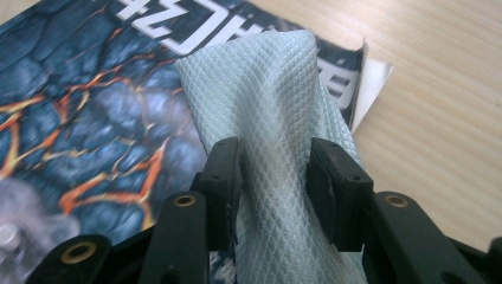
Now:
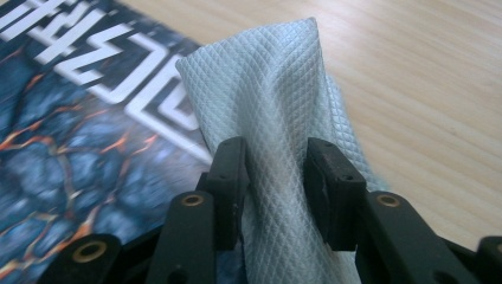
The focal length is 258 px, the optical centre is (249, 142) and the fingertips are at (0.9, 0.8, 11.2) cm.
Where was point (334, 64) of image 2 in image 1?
[380, 36]
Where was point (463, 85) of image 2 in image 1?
out of view
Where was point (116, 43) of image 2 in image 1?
[183, 4]
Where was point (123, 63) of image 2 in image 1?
[189, 21]
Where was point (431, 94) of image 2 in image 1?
[476, 67]
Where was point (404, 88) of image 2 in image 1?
[448, 61]
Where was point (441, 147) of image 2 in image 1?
[483, 116]
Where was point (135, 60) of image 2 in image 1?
[200, 20]
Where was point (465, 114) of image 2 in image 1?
out of view
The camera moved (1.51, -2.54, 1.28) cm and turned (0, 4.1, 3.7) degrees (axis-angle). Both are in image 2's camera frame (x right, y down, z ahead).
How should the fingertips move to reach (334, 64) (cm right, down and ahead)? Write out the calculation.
In image 1: (380, 36)
Lens distortion: small
Corrected for the turn = (380, 36) rotated by (0, -4.1, -3.7) degrees = (351, 32)
Shift in y = 32 - 64 = -32 px
Pixels from centre = 32 - 142 = -110 px
Depth = (focal length × move down - pixels from centre × move ahead) / shift = (258 × (-2.54) - (-110) × 1.28) / (-32) = (-655.32 - (-140.8)) / (-32) = -514.52 / (-32) = 16.1 cm
Right of the camera = (x - centre x) × depth / focal length = (334 - 249) × 16.1 / 258 = 5.3 cm
Down from the camera = (y - centre y) × depth / focal length = (64 - 142) × 16.1 / 258 = -4.9 cm
From the fingertips = (right, down, depth) - fingertips = (5.3, -4.9, 16.1) - (0.9, 0.8, 11.2) = (4.4, -5.7, 4.9) cm
Between the fingers? no
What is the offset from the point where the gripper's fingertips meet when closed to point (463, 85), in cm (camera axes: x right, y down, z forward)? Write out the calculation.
In image 1: out of view, so can't triangulate
Depth ≈ 15.7 cm
Right of the camera ≈ 13.2 cm
Down from the camera ≈ -3.5 cm
From the fingertips = (right, down, depth) - fingertips = (13.2, -3.5, 15.7) - (0.9, 0.8, 11.2) = (12.3, -4.3, 4.5) cm
Between the fingers? no
